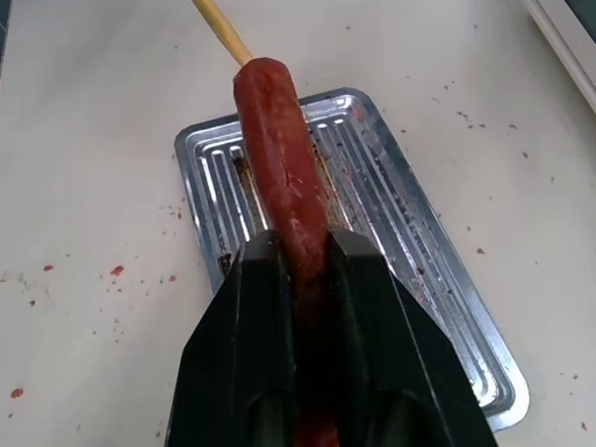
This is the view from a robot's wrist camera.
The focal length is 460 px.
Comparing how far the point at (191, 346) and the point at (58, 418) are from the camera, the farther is the point at (58, 418).
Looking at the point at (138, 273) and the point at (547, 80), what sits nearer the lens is the point at (138, 273).
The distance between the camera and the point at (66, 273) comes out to 0.246m.
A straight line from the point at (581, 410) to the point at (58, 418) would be 0.256m long.
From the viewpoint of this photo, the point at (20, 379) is 0.220m away.
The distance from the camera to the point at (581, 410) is 0.236m.
